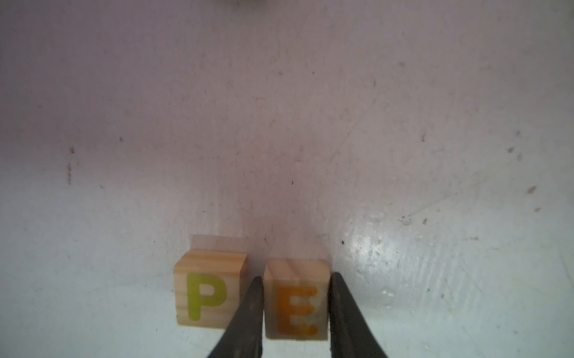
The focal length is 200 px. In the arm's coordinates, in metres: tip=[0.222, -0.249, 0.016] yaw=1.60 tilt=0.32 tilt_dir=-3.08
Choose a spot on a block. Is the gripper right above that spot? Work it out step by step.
Block: at (296, 280)
Spot straight below the gripper: (287, 289)
Gap right in the image ≈ 0.003 m
Gap up in the image ≈ 0.009 m
Image right, in the arm's axes = (cos(yaw), sin(yaw)) = (cos(1.60), sin(1.60)) = (-0.029, 1.000)
Image up, in the arm's axes = (-sin(yaw), cos(yaw)) = (-1.000, -0.029)
Move = gap right × image right + gap up × image up = 0.003 × (-0.029, 1.000) + 0.009 × (-1.000, -0.029) = (-0.009, 0.003) m
Target = tip + move = (0.222, -0.249) + (-0.009, 0.003) = (0.213, -0.246) m
Length of the move = √((-0.009)² + 0.003²) = 0.009 m
Lined up (within 0.02 m)? 0.009 < 0.02, so yes
